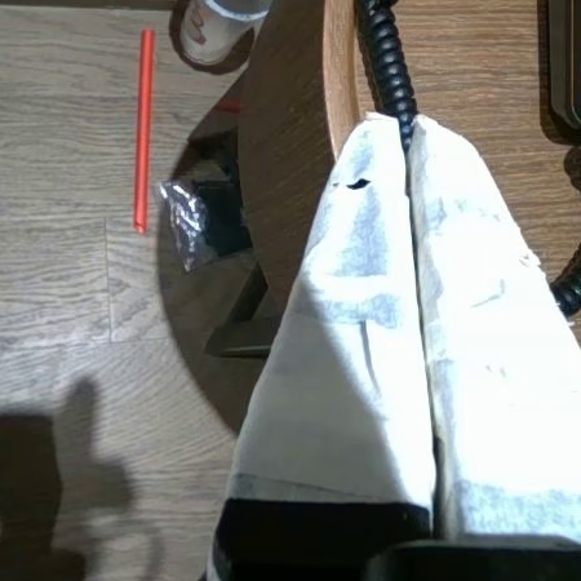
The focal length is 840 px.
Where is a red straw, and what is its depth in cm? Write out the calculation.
Pixel: (147, 38)
Edge pixels: (139, 232), (147, 29)
Span in pixels = √((147 - 139)² + (232 - 29)²) = 203 px
Real span ≈ 23.1 cm
Distance from the camera = focal length × real span / span in pixels = 840 × 23.1 / 203 = 95.6 cm
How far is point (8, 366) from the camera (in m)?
0.83
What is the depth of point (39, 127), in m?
0.89
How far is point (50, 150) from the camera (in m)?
0.89
